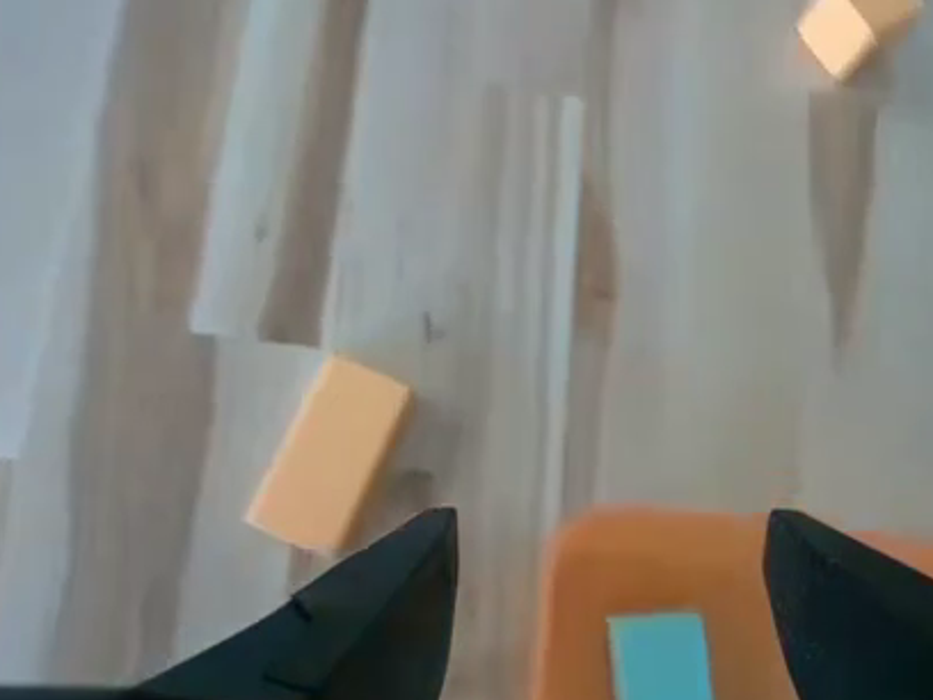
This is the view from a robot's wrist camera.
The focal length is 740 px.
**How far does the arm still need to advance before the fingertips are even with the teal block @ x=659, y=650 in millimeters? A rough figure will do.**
103mm

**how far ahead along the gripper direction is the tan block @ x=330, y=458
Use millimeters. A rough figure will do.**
123mm

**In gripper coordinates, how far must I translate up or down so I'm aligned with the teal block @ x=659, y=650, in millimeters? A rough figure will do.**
down: 97mm

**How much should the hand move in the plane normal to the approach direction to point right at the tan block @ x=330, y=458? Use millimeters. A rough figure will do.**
left: 84mm, down: 38mm

